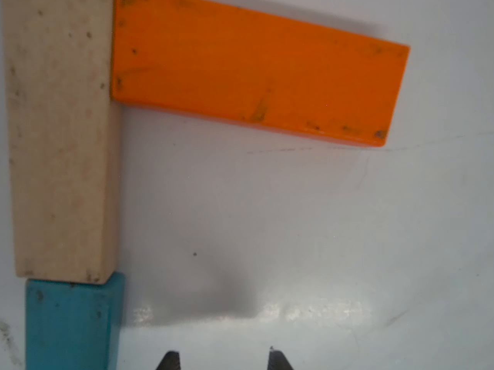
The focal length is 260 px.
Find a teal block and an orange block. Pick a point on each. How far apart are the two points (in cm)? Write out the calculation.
Teal block: pixel (70, 368), depth ≈ 9.6 cm
Orange block: pixel (259, 72), depth ≈ 7.9 cm
Offset across the image ≈ 11.6 cm
Depth offset = 9.6 - 7.9 = 1.7 cm
Distance = √(offset across the image² + depth offset²) = √(11.6² + 1.7²) = 11.7 cm
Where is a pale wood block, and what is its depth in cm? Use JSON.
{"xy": [62, 135], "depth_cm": 7.8}
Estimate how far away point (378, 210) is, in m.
0.104
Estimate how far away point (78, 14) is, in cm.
7.2
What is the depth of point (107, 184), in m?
0.084
